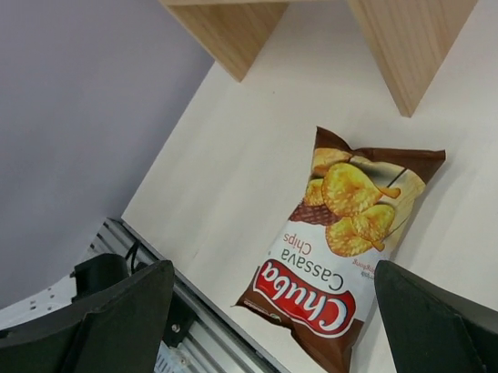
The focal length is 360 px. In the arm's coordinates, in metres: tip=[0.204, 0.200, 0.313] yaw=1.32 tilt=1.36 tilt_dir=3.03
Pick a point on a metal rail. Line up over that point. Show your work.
Metal rail: pixel (209, 364)
Spot straight below the gripper: (432, 343)
Gap right in the picture ~ -0.316 m
Gap up in the picture ~ -0.007 m
Picture right, in the arm's axes = (cos(yaw), sin(yaw)) = (cos(1.32), sin(1.32)) = (0.248, 0.969)
Picture up, in the arm's axes = (-sin(yaw), cos(yaw)) = (-0.969, 0.248)
Move = gap right * picture right + gap up * picture up = -0.316 * (0.248, 0.969) + (-0.007) * (-0.969, 0.248) = (-0.072, -0.308) m
Goal = tip + move = (0.204, 0.200) + (-0.072, -0.308) = (0.132, -0.108) m
Distance to move = sqrt((-0.072)**2 + (-0.308)**2) = 0.316 m
Already lined up (within 0.02 m)? 0.316 >= 0.02, so no
